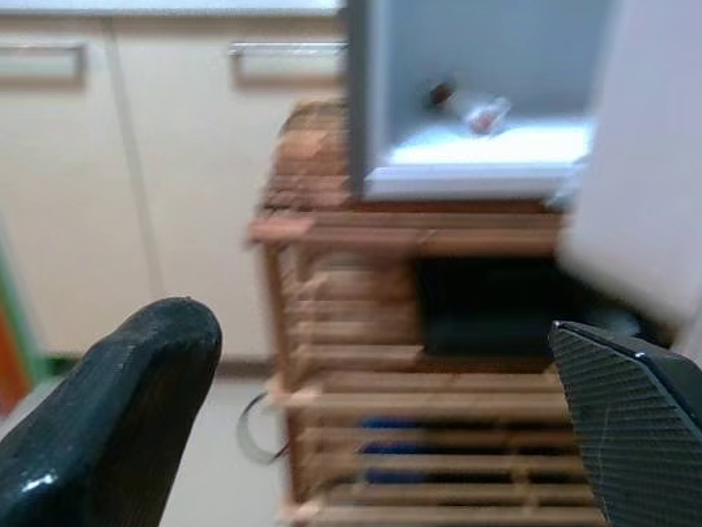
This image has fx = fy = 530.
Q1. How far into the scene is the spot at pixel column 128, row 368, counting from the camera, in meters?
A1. 0.067

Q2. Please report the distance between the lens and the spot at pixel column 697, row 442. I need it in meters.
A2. 0.064

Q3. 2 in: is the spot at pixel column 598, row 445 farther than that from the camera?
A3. yes

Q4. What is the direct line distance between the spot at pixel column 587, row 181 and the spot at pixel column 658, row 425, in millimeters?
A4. 343

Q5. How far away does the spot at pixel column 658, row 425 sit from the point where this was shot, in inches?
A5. 2.8

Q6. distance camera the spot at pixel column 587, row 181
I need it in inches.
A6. 15.0

